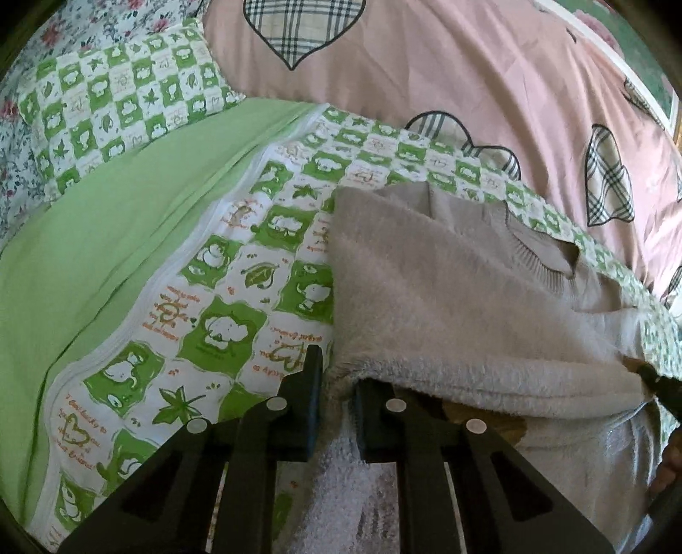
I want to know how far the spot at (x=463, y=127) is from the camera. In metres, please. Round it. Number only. 0.30
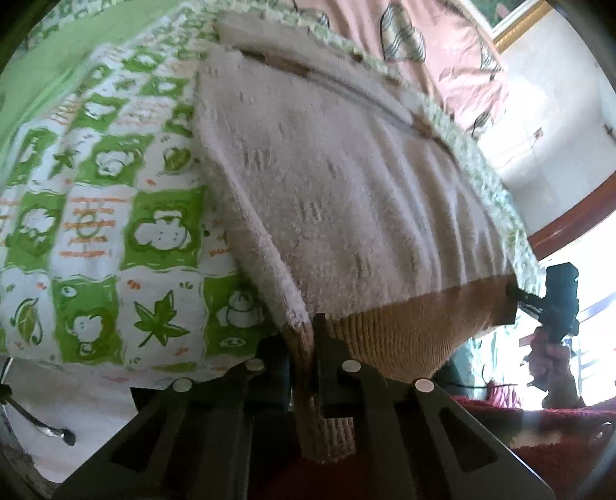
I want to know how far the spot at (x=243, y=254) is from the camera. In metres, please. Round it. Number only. 0.11
